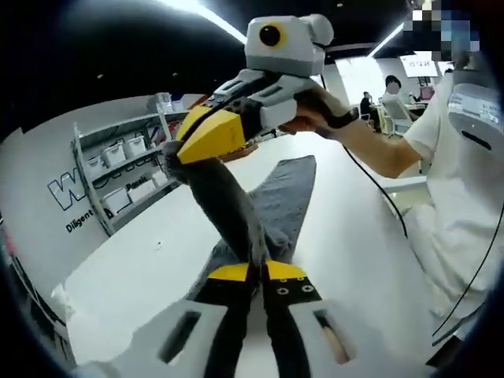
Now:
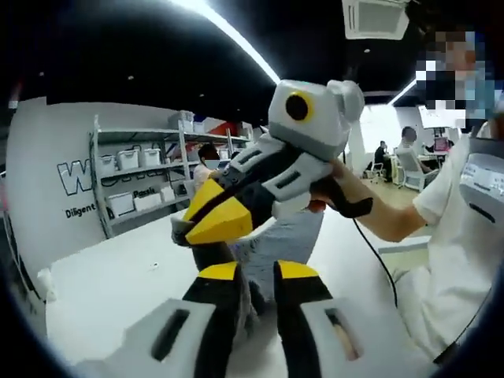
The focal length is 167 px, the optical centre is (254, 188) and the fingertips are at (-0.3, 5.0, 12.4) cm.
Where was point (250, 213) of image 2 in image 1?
[239, 117]
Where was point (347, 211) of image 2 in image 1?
[335, 122]
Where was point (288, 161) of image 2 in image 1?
[270, 82]
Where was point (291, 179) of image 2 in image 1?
[275, 90]
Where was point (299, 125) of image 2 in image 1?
[274, 50]
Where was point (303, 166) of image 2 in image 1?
[285, 83]
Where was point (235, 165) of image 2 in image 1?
[219, 92]
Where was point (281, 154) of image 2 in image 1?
[262, 79]
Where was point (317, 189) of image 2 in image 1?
[302, 102]
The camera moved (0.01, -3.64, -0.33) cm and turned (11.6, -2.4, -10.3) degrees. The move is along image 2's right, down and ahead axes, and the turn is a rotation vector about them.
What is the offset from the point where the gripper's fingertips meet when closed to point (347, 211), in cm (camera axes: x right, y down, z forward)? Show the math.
Same point in image 1: (335, 122)
Lens distortion: too large to triangulate
Depth by eye: about 13.9 cm
Right of the camera: about 8.8 cm
Down from the camera: about 2.1 cm
From the fingertips = (right, down, depth) - fingertips = (8.8, 2.1, 13.9) - (-0.3, 5.0, 12.4) = (9.1, -2.9, 1.5) cm
Between the fingers? no
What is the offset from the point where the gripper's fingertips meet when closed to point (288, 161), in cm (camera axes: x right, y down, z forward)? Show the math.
Same point in image 1: (270, 82)
Lens distortion: too large to triangulate
Depth by eye: about 16.5 cm
Right of the camera = (x - centre x) * depth / focal length = (288 - 254) * 16.5 / 167 = 3.4 cm
Down from the camera = (y - centre y) * depth / focal length = (161 - 188) * 16.5 / 167 = -2.7 cm
From the fingertips = (right, down, depth) - fingertips = (3.4, -2.7, 16.5) - (-0.3, 5.0, 12.4) = (3.7, -7.7, 4.1) cm
Between the fingers? no
